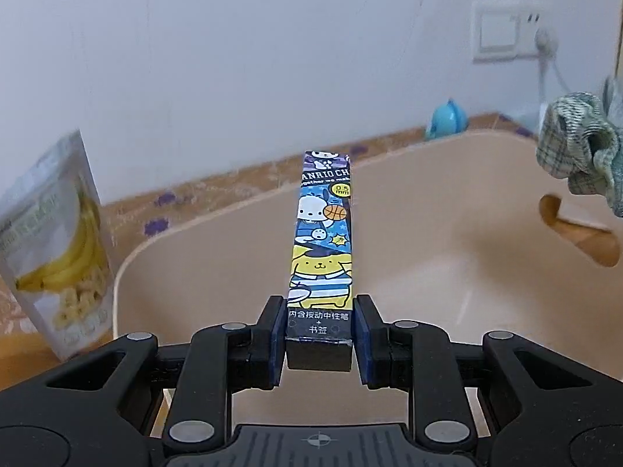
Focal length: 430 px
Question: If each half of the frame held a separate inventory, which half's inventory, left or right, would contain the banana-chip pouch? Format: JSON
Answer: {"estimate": "left"}

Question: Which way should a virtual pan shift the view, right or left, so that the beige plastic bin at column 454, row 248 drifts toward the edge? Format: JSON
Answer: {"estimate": "left"}

